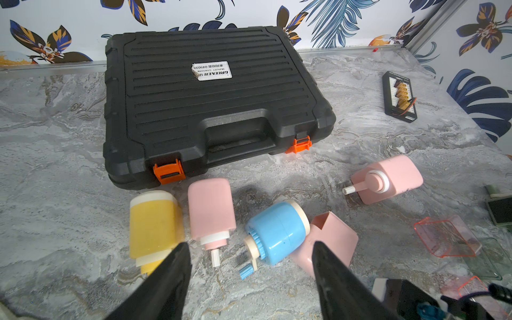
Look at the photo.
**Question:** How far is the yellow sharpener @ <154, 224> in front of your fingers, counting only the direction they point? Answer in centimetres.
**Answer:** About 7.8 centimetres.

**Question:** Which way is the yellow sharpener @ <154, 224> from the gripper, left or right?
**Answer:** Hmm, left.

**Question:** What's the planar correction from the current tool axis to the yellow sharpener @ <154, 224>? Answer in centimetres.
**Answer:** It's 10.7 centimetres left and 6.7 centimetres down.

